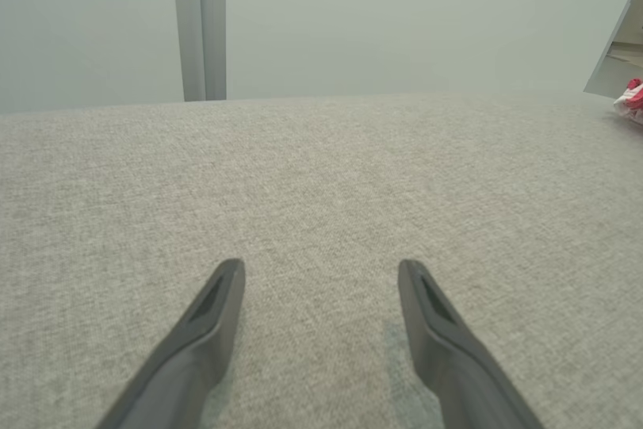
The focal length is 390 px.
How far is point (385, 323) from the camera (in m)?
0.115
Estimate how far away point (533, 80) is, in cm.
89.2
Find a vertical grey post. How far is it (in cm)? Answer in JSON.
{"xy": [194, 36], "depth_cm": 52.8}
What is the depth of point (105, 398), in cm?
8.8
